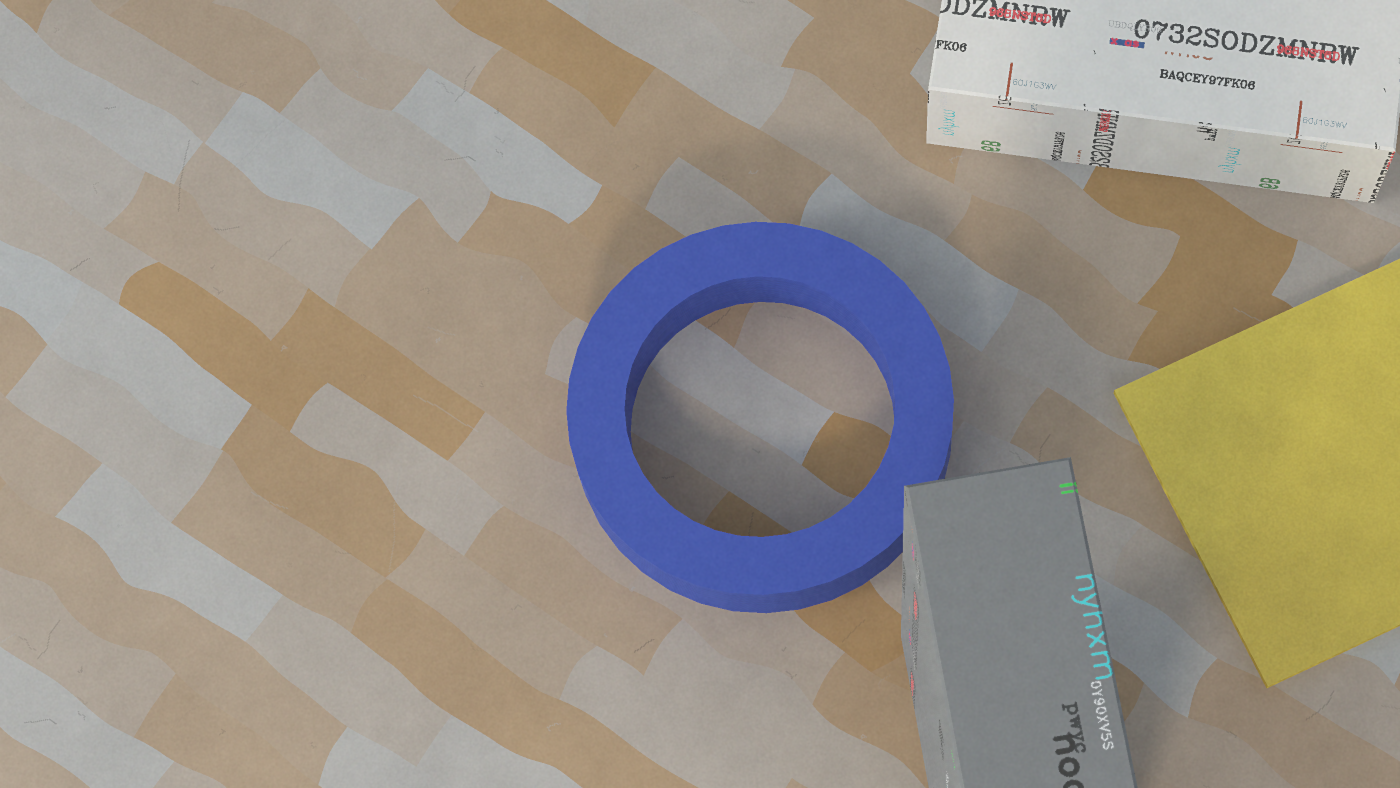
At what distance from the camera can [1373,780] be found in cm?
93.0

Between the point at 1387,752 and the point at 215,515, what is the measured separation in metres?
0.34

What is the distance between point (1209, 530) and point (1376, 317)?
80mm

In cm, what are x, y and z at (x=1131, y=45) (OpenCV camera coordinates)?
(12.1, -9.8, 94.6)

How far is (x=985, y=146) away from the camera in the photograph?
0.98 meters

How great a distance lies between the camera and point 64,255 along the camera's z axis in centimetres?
99.3

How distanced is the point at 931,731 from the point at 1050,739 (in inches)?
3.84

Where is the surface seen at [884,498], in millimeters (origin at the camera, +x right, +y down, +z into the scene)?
(51, 29, 935)

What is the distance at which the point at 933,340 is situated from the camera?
0.95m

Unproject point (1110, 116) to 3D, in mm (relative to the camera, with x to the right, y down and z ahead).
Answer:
(115, -78, 943)

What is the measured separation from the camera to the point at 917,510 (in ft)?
2.56

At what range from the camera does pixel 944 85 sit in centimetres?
94.5

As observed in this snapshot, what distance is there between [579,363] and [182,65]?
0.529 feet

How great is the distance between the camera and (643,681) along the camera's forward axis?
3.113ft

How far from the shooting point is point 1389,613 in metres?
0.94

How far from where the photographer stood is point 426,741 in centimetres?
94.7

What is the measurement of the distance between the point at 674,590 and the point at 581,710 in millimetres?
43

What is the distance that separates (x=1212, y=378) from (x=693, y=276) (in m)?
0.15
